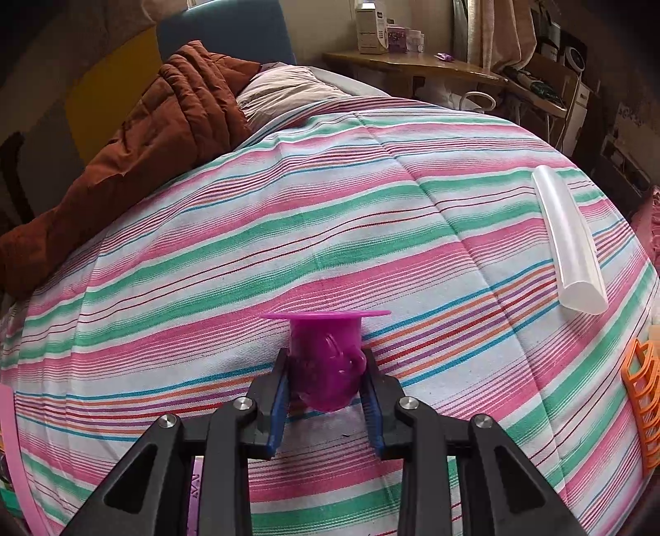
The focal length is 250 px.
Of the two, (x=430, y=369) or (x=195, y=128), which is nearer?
(x=430, y=369)

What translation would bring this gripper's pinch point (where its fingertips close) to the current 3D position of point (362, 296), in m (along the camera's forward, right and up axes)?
(0.011, 0.020, 0.031)

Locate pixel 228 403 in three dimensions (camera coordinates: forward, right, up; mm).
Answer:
(76, -33, -40)

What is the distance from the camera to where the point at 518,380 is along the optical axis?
3.97 inches

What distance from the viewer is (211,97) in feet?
0.799

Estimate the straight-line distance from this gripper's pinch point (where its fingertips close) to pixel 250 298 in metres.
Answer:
0.057

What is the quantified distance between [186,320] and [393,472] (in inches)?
5.75

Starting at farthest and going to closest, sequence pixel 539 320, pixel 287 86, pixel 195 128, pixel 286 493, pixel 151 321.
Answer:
pixel 287 86 → pixel 195 128 → pixel 151 321 → pixel 539 320 → pixel 286 493

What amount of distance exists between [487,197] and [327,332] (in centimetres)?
18.3

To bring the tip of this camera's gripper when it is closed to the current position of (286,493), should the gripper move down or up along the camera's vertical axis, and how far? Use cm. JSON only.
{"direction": "down", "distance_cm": 6.1}

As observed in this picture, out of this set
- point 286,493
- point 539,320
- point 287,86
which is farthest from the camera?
point 287,86

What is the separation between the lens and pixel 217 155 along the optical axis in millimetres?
263

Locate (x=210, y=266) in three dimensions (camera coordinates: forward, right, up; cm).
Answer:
(16.4, -8.0, 1.5)

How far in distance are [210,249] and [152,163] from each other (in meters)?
0.166

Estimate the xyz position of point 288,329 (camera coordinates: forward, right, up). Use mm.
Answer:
(134, -19, -22)

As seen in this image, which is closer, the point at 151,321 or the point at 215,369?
the point at 215,369

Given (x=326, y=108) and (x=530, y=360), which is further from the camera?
(x=326, y=108)

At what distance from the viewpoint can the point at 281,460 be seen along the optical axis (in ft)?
0.325

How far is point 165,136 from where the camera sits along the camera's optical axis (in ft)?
0.704

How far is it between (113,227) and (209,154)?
5.81 inches

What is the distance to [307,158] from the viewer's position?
0.216 m

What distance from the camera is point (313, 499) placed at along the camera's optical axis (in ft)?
0.284

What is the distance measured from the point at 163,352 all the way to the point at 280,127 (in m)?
0.290

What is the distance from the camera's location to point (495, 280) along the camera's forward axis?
0.134 m

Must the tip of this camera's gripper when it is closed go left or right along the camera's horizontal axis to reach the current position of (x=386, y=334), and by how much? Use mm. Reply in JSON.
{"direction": "right", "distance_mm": 31}

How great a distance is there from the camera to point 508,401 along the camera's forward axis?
3.80 inches

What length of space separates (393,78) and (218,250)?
659 millimetres
